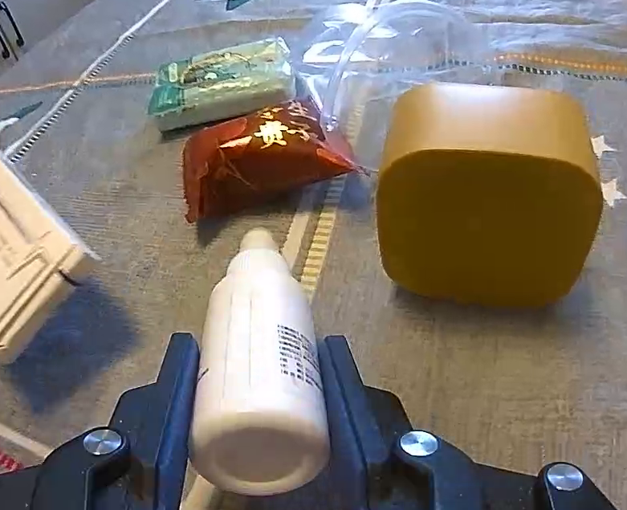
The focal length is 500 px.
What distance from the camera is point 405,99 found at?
136mm

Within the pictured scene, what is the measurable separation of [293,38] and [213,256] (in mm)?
183

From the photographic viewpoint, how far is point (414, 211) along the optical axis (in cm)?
13.1

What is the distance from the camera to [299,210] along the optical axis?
0.648 feet

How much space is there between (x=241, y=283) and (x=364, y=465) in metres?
0.060

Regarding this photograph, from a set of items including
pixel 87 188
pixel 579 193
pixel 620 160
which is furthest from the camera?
pixel 87 188

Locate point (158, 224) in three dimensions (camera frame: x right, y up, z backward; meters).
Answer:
(-0.067, 0.013, -0.205)

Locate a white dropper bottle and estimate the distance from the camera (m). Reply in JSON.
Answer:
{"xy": [259, 357], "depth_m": 0.100}

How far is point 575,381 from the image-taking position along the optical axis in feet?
0.433

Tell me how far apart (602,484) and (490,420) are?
0.041 m

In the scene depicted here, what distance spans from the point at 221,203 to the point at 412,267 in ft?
0.280

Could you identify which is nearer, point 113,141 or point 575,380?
point 575,380

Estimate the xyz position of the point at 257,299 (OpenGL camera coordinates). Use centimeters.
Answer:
(-1.3, -1.1, -11.6)

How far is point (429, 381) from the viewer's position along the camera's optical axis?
0.142 m

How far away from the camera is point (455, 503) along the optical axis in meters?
0.067

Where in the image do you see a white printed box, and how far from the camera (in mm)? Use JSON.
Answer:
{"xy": [6, 244], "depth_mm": 151}

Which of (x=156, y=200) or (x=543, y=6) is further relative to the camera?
(x=543, y=6)

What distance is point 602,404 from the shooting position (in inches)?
4.92

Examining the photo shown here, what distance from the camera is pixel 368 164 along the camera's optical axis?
8.11 inches
